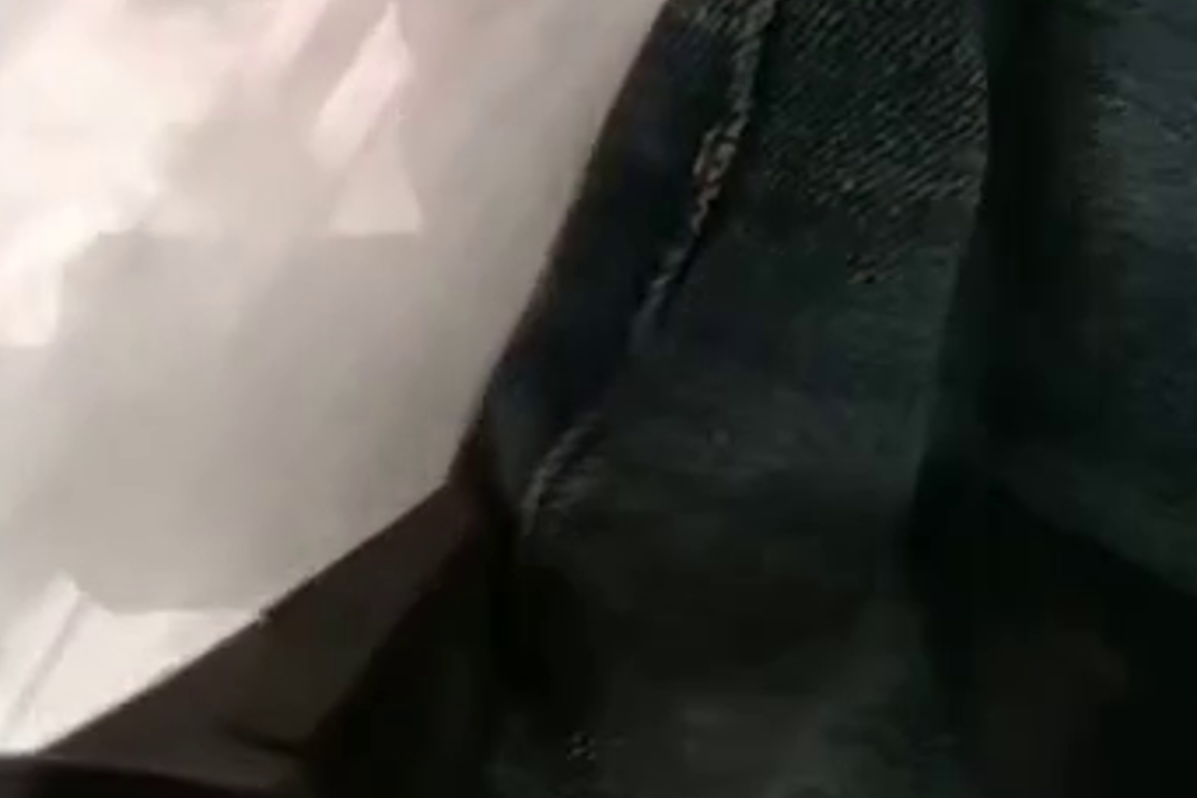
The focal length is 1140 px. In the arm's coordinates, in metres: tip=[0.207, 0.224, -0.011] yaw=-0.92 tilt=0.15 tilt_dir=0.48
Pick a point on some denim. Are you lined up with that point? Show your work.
Denim: at (1142, 208)
Going straight down, the gripper lands at: (709, 534)
Error right in the picture ≈ 0.031 m
Error up in the picture ≈ 0.033 m
Picture right, in the arm's axes = (cos(yaw), sin(yaw)) = (cos(-0.92), sin(-0.92)) = (0.606, -0.796)
Picture up, in the arm's axes = (-sin(yaw), cos(yaw)) = (0.796, 0.606)
Move = error right * picture right + error up * picture up = 0.031 * (0.606, -0.796) + 0.033 * (0.796, 0.606) = (0.045, -0.005) m
Goal = tip + move = (0.207, 0.224) + (0.045, -0.005) = (0.252, 0.219) m
Length of the move = sqrt(0.045^2 + (-0.005)^2) = 0.045 m
Lined up (within 0.02 m)? 0.045 >= 0.02, so no
